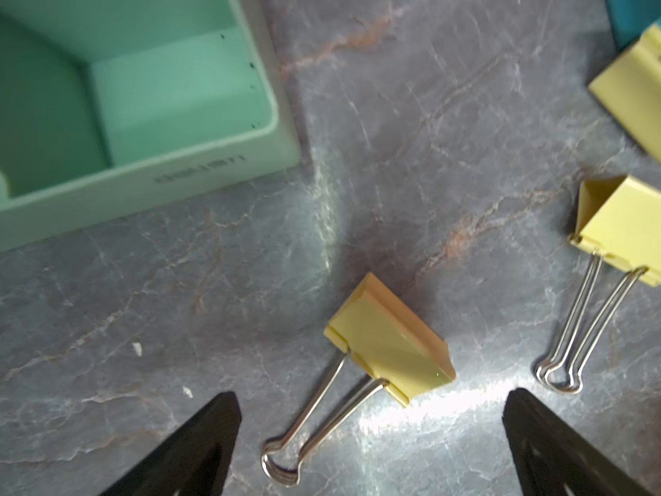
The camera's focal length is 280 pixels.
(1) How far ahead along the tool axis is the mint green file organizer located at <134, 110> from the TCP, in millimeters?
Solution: 70 mm from the fingertips.
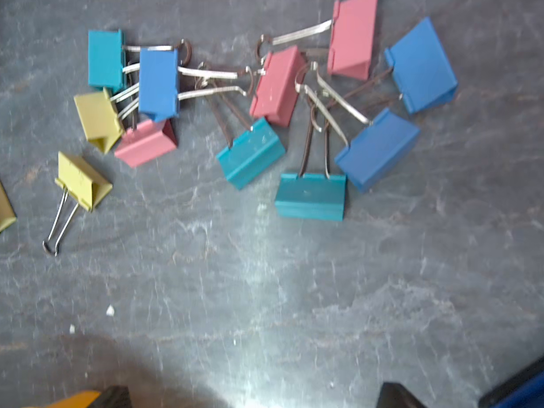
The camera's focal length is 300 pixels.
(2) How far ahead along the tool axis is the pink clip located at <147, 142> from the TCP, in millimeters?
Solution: 209 mm from the fingertips.
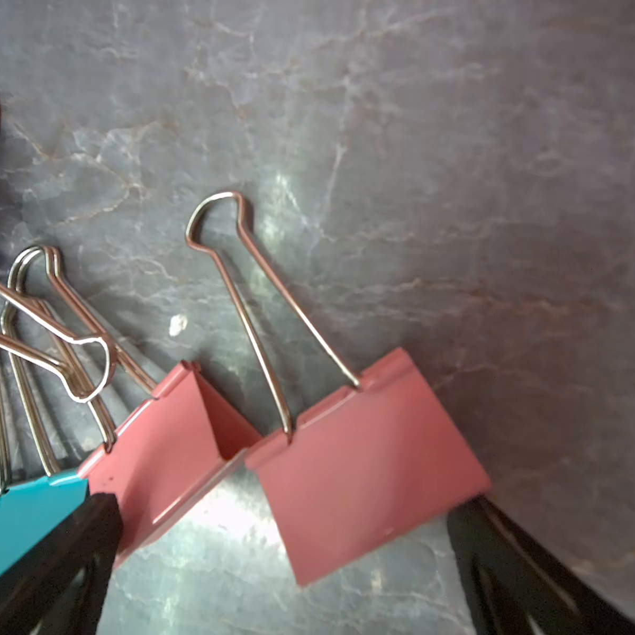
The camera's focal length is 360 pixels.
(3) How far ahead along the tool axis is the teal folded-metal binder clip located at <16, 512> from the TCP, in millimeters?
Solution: 17 mm from the fingertips.
